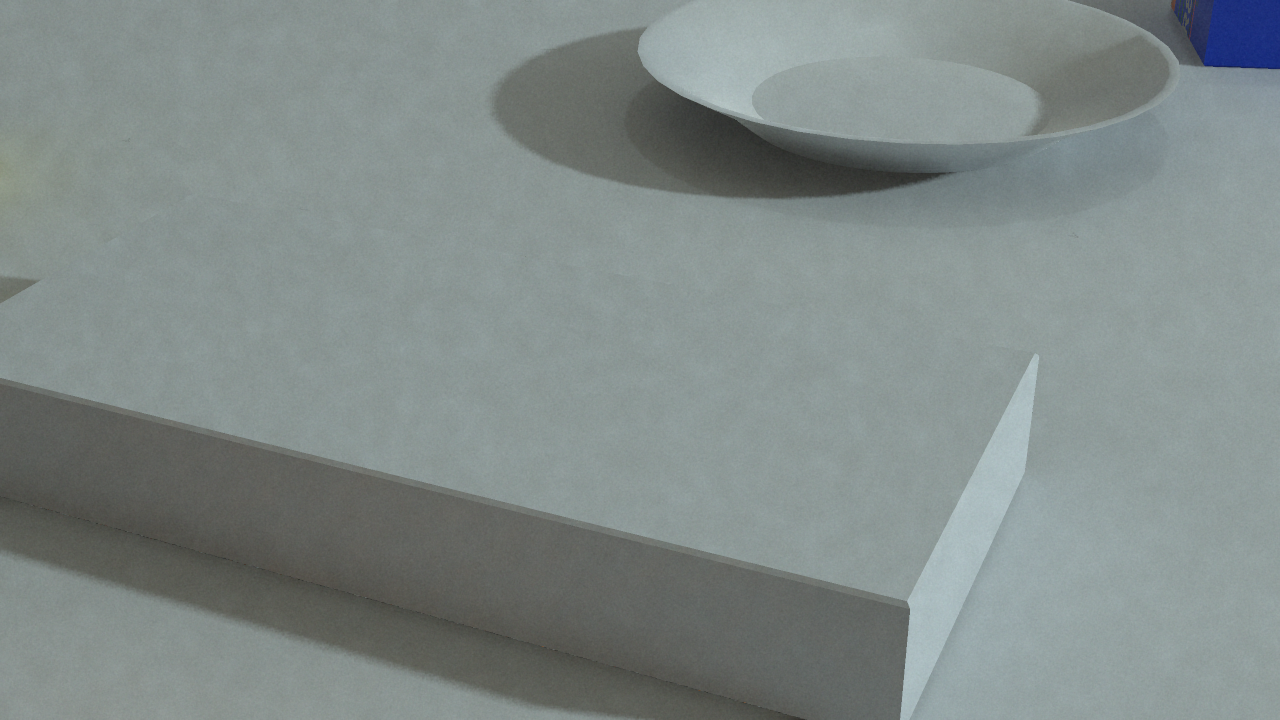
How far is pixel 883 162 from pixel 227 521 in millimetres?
249

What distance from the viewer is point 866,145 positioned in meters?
0.488

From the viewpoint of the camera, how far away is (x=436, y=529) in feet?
1.017

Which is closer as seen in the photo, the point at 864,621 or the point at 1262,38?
the point at 864,621

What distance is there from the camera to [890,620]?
27.8 centimetres

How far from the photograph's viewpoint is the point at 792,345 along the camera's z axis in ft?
1.162

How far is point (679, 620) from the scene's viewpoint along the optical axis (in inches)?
11.65

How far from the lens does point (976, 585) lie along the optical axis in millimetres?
330

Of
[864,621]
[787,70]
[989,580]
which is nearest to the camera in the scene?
[864,621]

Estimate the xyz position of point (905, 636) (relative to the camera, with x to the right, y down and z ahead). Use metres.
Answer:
(0.042, 0.044, 0.278)

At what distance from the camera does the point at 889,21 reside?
0.612 m

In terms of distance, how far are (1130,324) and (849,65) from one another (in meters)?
0.195

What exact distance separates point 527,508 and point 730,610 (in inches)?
1.55

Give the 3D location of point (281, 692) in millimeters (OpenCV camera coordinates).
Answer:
(-62, 58, 301)

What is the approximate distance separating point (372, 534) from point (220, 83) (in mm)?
312

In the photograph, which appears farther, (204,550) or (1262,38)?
(1262,38)

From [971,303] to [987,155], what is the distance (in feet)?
0.268

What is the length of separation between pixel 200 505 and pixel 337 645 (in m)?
0.042

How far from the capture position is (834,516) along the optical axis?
0.298 m

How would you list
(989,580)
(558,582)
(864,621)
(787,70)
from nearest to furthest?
(864,621) < (558,582) < (989,580) < (787,70)

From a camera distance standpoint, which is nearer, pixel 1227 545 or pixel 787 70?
pixel 1227 545

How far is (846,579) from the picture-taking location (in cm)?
28.1

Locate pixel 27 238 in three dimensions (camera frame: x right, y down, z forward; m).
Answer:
(-0.166, -0.033, 0.472)
